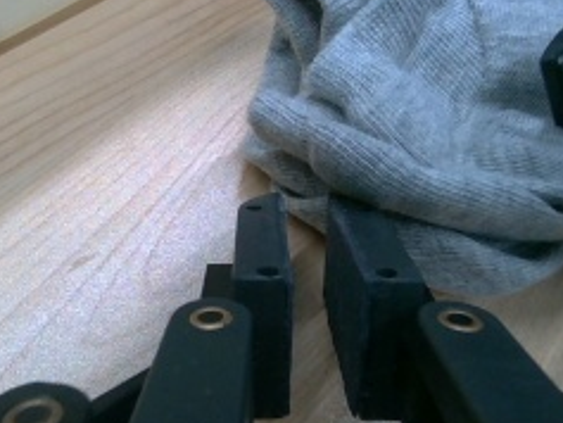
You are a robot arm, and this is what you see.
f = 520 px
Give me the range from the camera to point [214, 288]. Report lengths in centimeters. 8.2 cm
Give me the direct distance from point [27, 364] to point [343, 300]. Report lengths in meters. 0.061 m
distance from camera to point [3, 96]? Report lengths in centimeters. 12.8 cm
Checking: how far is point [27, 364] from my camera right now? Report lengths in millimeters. 95 mm
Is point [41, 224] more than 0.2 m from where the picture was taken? Nope
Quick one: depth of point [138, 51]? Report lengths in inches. 5.6 in
